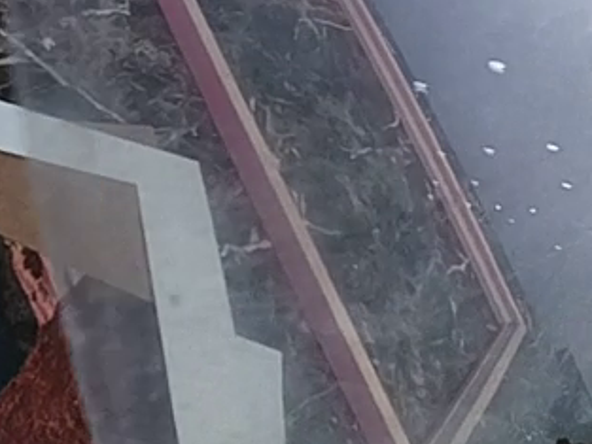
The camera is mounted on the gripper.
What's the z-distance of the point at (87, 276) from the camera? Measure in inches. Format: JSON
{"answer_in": 11.0}
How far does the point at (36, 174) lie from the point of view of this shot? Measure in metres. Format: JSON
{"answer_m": 0.278}
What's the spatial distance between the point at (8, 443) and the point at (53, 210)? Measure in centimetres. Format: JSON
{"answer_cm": 10.7}
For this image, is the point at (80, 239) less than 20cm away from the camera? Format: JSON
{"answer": false}
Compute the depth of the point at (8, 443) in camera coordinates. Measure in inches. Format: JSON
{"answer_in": 8.6}
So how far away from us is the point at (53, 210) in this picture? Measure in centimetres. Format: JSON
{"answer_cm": 27.7}
